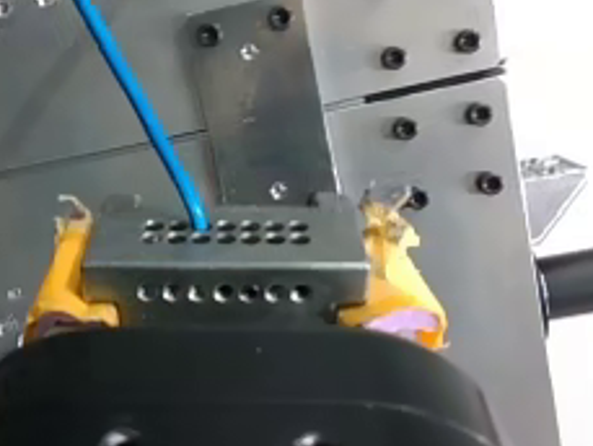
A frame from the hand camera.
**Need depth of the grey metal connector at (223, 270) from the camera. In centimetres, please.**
11.6 cm

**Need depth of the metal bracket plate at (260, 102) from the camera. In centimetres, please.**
32.9 cm

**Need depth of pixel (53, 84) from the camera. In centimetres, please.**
33.2 cm

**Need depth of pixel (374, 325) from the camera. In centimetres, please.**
11.9 cm

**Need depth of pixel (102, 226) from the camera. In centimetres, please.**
12.4 cm

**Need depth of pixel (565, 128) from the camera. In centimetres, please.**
36.6 cm

